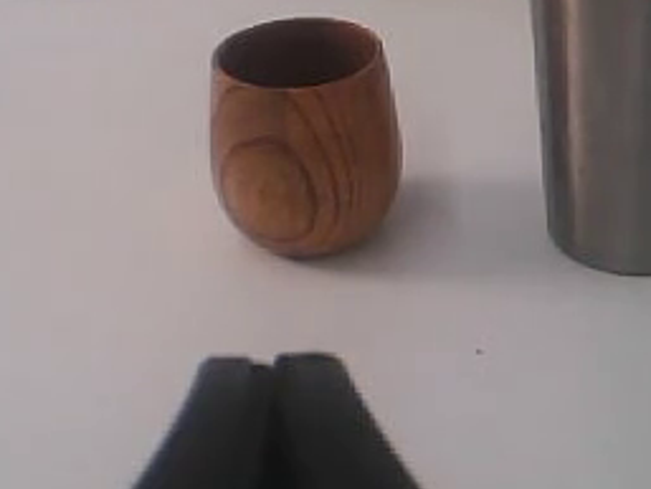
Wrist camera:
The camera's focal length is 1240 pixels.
Along the viewing direction, how far away is the spot at <51, 112>? [centimeters] Digits only. 60.7
Is the spot at <214, 138> farther from the camera than the spot at <606, 472>? Yes or no? yes
How far away does the steel tumbler located at <649, 79> sit from the point where this was shot? [centimeters] Digits only. 41.2
Figure out whether the dark-brown wooden cup located at <305, 135> or the spot at <163, 178> is nearer the camera. dark-brown wooden cup located at <305, 135>
How far does the spot at <112, 297> lie from the point of view of this shot? [centimeters] Digits only. 47.5
What's the range from the camera to the spot at <576, 366>? [centimeters] Digits only. 43.2
